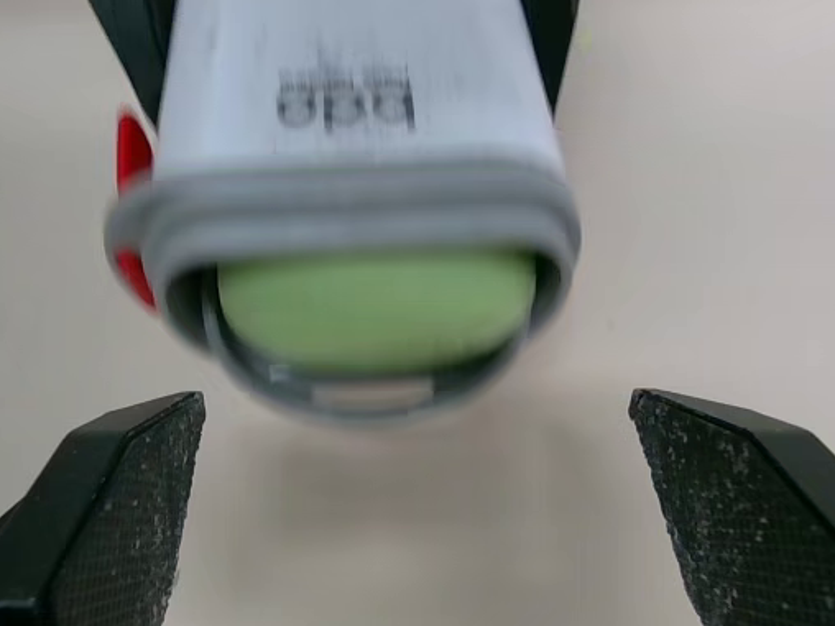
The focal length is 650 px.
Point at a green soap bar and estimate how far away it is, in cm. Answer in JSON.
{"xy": [396, 314], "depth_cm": 8.8}
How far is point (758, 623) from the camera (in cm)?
7.1
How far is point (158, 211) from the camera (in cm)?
8.5
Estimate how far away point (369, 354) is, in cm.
9.1
